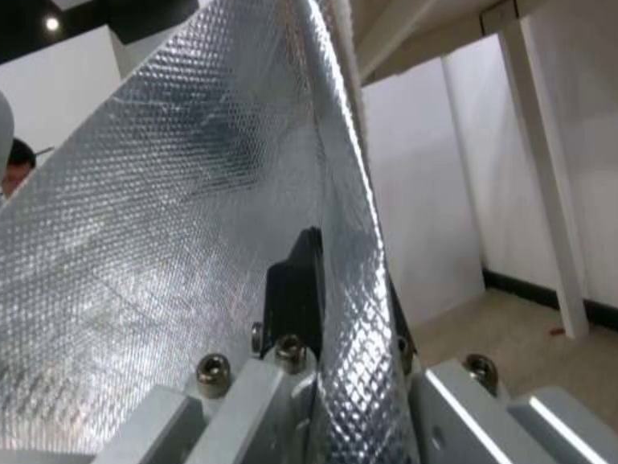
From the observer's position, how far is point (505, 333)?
1.239 m

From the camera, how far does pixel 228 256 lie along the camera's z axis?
6.68 inches

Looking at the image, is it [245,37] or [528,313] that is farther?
[528,313]

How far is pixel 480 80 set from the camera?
4.330 ft

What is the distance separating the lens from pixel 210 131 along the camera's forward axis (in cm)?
16.1

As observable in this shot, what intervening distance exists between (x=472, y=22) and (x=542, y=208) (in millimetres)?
426

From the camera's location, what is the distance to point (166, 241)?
6.47 inches

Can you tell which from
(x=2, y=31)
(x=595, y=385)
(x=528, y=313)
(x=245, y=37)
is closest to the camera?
(x=245, y=37)

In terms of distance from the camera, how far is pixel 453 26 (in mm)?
890

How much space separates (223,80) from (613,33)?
104.3 cm

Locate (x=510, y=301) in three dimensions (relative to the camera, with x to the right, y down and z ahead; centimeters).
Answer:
(70.2, 18.4, 139.5)

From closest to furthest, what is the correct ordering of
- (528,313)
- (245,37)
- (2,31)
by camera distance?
(245,37) → (528,313) → (2,31)

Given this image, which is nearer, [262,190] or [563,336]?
[262,190]

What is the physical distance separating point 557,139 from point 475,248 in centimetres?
49.6

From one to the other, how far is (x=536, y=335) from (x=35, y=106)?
3436 mm

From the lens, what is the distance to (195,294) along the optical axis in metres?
0.167

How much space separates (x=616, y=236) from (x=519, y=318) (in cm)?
36.0

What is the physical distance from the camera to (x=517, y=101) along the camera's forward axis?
1043 mm

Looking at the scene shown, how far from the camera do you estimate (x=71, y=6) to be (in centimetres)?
452.5

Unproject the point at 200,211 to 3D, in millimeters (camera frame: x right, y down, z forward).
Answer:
(-48, -6, 168)

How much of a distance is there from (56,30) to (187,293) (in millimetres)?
5761

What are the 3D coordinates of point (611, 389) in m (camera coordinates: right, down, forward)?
(0.666, 0.261, 0.887)
